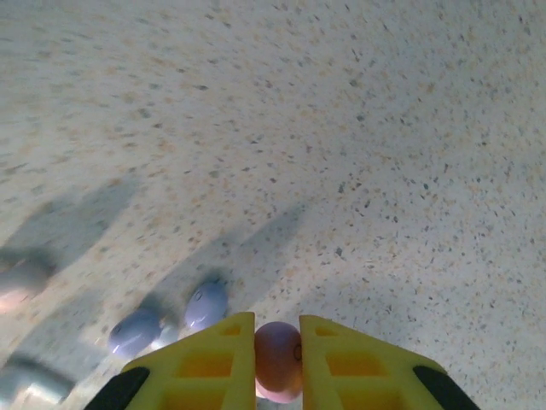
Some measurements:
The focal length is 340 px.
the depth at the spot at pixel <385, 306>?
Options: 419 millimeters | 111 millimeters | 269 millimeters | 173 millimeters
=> 173 millimeters
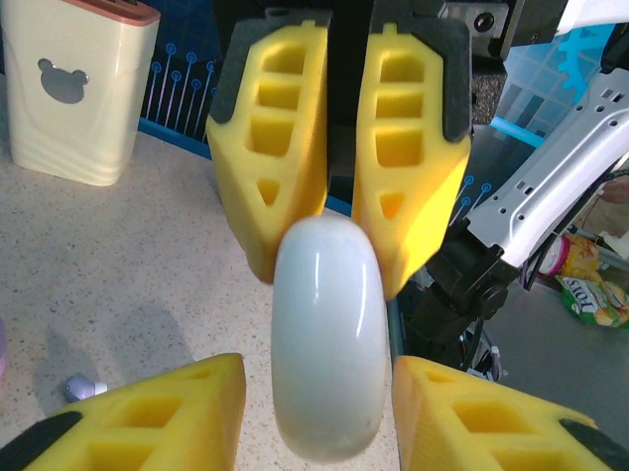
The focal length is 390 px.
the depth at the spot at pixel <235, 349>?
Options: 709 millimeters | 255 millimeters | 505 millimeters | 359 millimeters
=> 359 millimeters
